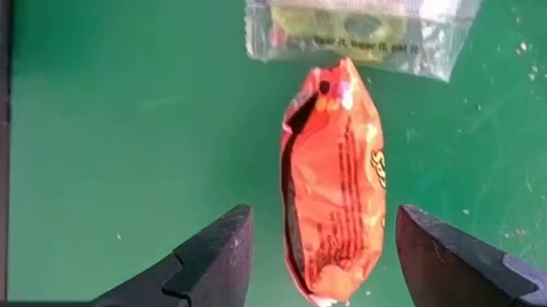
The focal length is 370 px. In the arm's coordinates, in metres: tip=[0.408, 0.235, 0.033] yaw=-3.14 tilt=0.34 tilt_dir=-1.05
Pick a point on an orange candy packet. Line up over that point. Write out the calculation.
Orange candy packet: at (335, 175)
Spot straight below the gripper: (336, 216)
Gap right in the picture ≈ -0.001 m
Gap up in the picture ≈ 0.014 m
Picture right, in the arm's axes = (cos(yaw), sin(yaw)) = (cos(-3.14), sin(-3.14)) = (-1.000, -0.002)
Picture up, in the arm's axes = (-sin(yaw), cos(yaw)) = (0.002, -1.000)
Move = gap right × picture right + gap up × picture up = -0.001 × (-1.000, -0.002) + 0.014 × (0.002, -1.000) = (0.001, -0.014) m
Target = tip + move = (0.408, 0.235) + (0.001, -0.014) = (0.409, 0.221) m
Length of the move = √(0.001² + (-0.014)²) = 0.014 m
Lined up already (within 0.02 m)? 0.014 < 0.02, so yes
